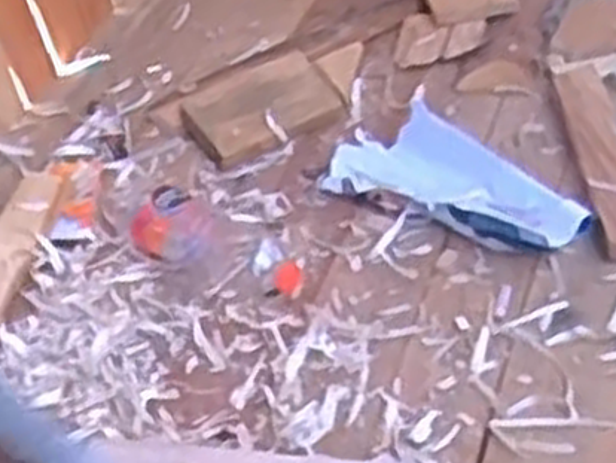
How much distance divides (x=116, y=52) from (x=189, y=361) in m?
0.52

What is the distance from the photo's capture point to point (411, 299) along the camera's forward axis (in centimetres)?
104.2

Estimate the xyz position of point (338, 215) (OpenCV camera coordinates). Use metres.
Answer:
(0.029, -0.015, 1.130)

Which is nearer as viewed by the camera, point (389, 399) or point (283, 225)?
point (389, 399)

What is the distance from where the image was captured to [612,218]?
3.456ft

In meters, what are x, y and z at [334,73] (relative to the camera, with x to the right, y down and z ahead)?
(0.028, -0.171, 1.293)

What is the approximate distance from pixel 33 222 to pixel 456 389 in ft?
1.47

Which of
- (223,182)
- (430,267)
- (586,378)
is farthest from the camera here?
(223,182)

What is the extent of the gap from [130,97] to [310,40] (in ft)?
0.71

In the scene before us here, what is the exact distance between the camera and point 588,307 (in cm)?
99.9

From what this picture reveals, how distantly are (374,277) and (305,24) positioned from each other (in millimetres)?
459

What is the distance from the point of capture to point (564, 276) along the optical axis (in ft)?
3.39

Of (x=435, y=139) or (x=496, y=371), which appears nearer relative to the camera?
(x=496, y=371)

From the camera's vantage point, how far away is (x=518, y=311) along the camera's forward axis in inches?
40.37

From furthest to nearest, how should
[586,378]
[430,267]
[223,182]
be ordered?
[223,182]
[430,267]
[586,378]

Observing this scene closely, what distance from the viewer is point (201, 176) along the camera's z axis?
1.21m

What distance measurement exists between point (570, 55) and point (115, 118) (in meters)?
0.49

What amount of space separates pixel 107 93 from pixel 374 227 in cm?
40.1

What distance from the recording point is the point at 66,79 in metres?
1.33

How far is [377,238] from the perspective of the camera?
1093 mm

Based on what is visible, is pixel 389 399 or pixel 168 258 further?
pixel 168 258

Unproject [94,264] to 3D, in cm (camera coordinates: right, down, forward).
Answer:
(-19.9, 3.1, 111.0)

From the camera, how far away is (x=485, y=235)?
1065mm
